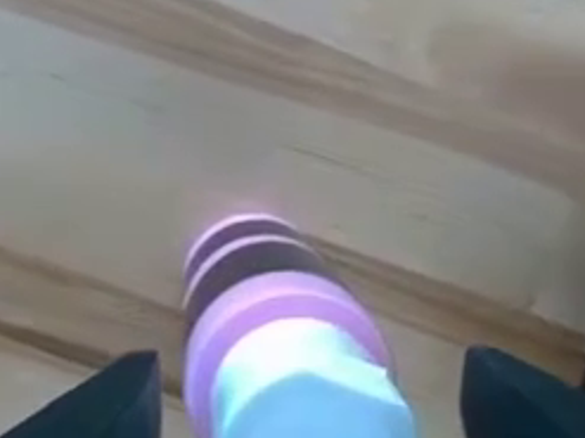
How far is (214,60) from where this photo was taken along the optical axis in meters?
0.182

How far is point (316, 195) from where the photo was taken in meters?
0.190

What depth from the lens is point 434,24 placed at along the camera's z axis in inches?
7.36

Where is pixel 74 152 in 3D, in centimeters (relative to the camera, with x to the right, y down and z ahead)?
(-5.2, -1.6, 18.1)

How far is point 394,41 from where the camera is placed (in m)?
0.186

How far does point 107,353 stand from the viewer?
0.190 m

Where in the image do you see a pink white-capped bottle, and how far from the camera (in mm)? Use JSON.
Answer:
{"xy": [294, 417], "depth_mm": 93}

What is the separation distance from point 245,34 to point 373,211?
53 mm

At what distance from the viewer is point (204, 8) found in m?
0.180

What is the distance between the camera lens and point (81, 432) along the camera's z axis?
0.247 ft

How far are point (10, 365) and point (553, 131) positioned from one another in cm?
14.6

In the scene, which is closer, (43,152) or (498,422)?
(498,422)

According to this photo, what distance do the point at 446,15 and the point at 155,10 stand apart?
6.8 cm

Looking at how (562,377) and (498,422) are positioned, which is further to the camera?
(562,377)

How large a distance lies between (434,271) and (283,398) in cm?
11.1

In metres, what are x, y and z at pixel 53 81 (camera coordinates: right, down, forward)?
(-0.055, -0.032, 0.178)

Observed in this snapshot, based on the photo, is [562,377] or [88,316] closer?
[88,316]

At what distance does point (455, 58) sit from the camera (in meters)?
0.189
